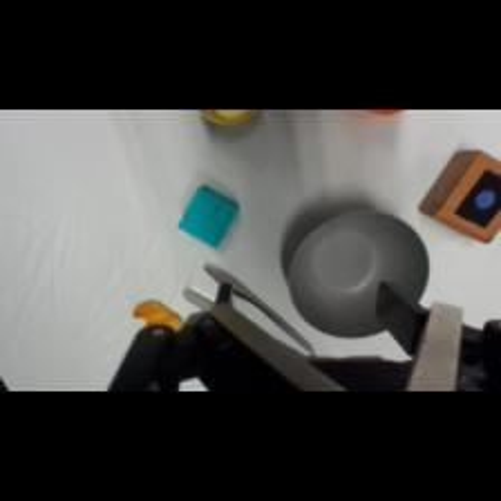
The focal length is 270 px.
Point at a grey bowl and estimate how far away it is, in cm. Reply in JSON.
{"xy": [336, 273], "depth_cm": 40.0}
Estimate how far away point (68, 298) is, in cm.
41.9
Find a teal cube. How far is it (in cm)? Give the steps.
Location: (209, 215)
Endpoints: (199, 237), (220, 195)
Apparent size = √((220 - 199)² + (237 - 195)²) = 47 px
Physical size ≈ 5.8 cm
Distance from the camera = focal length × physical size / apparent size = 270 × 5.8 / 47 = 33.3 cm
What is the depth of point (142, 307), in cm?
41.6
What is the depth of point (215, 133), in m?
0.347
